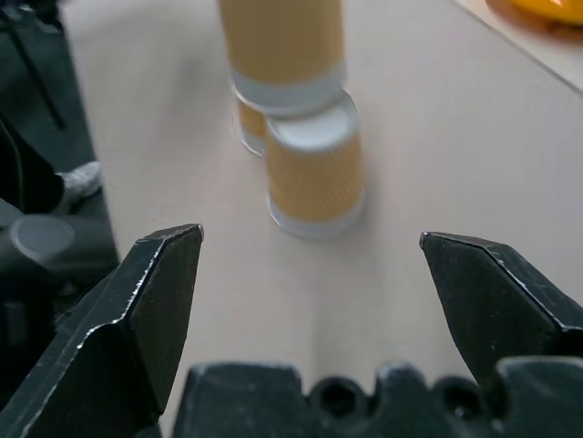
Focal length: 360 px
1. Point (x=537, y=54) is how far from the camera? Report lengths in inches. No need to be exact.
Roughly 13 in
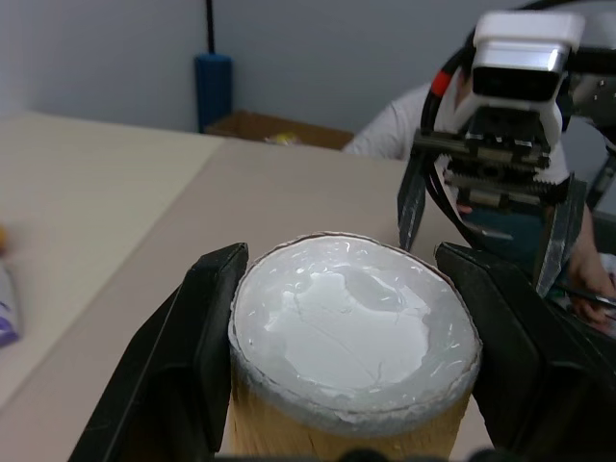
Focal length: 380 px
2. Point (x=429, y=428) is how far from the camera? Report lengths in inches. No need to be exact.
Roughly 3 in
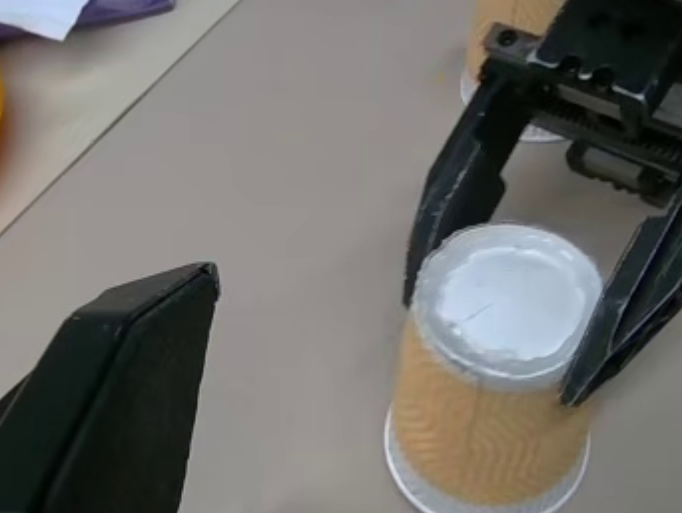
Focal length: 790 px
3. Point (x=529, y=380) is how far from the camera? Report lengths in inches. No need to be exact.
Roughly 8 in
